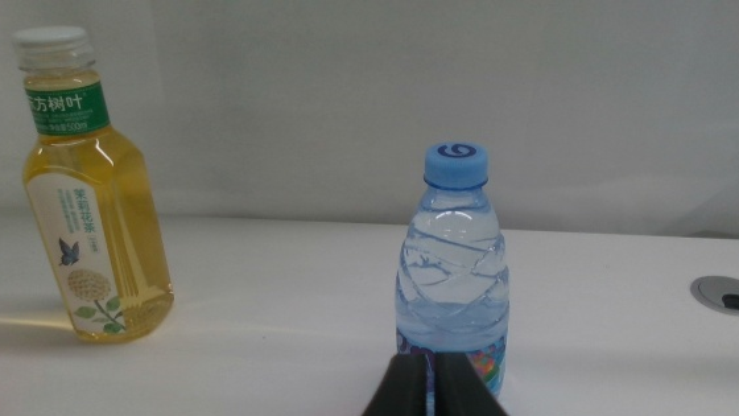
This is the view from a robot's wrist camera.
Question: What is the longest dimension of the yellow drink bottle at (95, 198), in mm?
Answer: 207 mm

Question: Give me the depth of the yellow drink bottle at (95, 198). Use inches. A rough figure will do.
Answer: 14 in

